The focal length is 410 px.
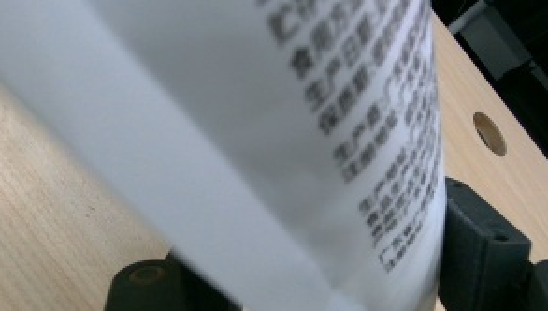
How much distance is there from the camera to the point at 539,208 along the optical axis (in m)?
0.370

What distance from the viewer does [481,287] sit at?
2.82 inches

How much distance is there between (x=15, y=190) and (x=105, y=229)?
3.3 cm

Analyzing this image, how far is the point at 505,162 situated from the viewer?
0.377 meters

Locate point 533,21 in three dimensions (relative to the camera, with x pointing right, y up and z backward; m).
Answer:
(0.829, 0.426, -1.261)

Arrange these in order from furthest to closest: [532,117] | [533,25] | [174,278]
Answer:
[533,25] → [532,117] → [174,278]

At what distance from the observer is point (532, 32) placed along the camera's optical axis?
4.230 feet

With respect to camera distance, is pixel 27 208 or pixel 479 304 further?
pixel 27 208

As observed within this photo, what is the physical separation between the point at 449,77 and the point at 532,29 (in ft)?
3.777

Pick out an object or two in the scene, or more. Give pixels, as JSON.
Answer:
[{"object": "bag", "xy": [298, 124]}]

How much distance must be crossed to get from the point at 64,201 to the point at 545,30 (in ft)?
4.913

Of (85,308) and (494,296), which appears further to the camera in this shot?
(85,308)

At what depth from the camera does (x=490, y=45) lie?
1466 mm

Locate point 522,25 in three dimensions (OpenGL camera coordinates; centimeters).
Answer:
(81.9, 42.8, -130.5)

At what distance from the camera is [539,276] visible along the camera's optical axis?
0.211 ft

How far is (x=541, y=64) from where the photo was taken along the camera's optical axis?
3.679 ft

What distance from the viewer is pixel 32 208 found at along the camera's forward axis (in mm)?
151

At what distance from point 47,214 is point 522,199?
0.376 meters
